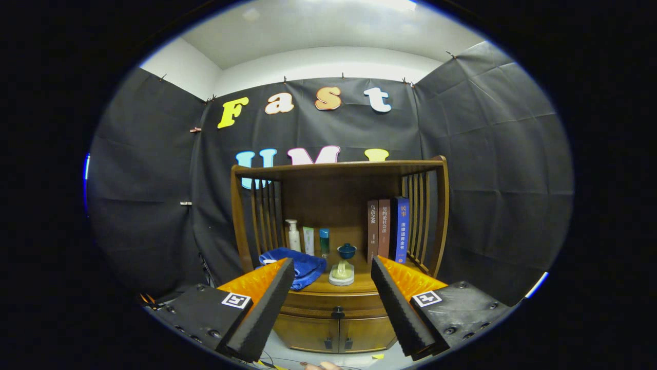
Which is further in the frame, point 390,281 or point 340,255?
point 340,255

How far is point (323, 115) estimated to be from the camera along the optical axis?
41.74 inches

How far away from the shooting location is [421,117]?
3.473 ft

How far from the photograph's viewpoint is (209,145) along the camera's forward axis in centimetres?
104.2

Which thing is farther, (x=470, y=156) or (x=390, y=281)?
(x=470, y=156)

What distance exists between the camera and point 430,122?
977 mm

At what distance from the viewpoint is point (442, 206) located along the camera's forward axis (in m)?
0.368

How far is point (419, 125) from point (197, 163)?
1.794 metres

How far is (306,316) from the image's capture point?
1.165ft

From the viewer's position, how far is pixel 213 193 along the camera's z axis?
1.043m

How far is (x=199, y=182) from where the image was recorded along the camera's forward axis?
1.016 metres

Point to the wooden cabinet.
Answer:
(336, 328)

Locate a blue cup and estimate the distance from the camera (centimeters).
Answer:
(347, 252), 57.7 centimeters

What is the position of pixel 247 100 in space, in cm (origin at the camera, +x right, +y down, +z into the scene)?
(-71.4, -87.8, 107.3)

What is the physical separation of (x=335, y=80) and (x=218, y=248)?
5.952 ft

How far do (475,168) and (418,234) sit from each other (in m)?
0.594

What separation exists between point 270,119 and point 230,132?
349mm

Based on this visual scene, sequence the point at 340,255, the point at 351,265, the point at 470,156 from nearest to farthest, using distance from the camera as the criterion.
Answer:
the point at 351,265, the point at 340,255, the point at 470,156

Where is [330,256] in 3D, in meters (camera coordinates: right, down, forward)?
(-0.008, 0.295, 0.625)

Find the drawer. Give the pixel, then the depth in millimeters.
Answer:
(334, 304), 357 millimeters
